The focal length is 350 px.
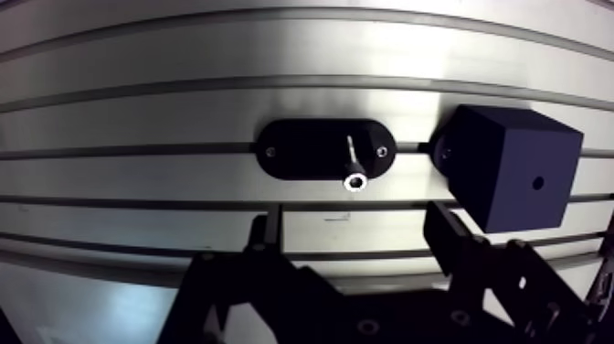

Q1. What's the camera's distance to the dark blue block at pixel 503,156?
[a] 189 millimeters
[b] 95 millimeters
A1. a

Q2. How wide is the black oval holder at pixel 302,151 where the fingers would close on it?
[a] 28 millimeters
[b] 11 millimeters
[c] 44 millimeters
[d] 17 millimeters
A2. c

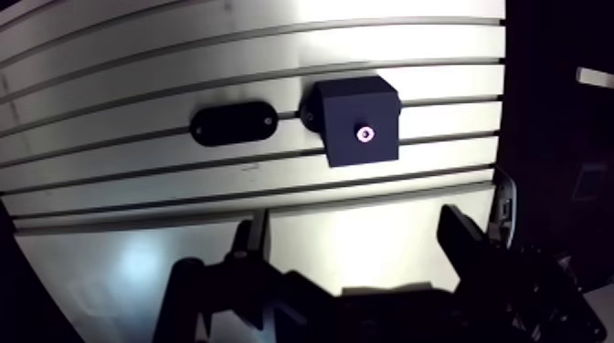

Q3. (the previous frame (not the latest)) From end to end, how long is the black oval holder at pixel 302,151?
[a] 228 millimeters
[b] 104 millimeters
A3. b

